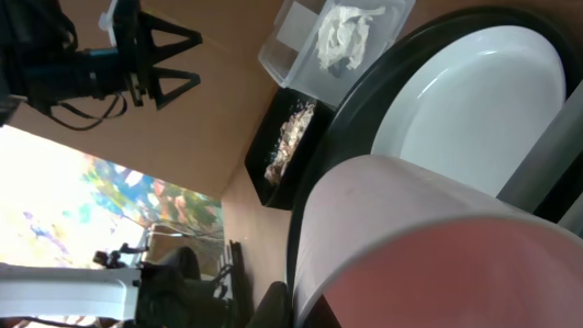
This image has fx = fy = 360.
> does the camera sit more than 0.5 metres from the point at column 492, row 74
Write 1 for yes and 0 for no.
0
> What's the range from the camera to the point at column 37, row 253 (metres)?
The distance from the camera to the point at column 37, row 253 is 2.587 metres.
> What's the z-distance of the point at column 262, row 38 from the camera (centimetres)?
The point at column 262, row 38 lies at roughly 93.2 centimetres from the camera.
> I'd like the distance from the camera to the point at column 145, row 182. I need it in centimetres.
Relative to the camera, the point at column 145, row 182 sits at a depth of 274.8 centimetres.
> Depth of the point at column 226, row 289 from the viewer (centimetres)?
The estimated depth of the point at column 226, row 289 from the camera is 60.4 centimetres.
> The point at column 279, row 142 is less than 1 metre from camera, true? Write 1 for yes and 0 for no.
1
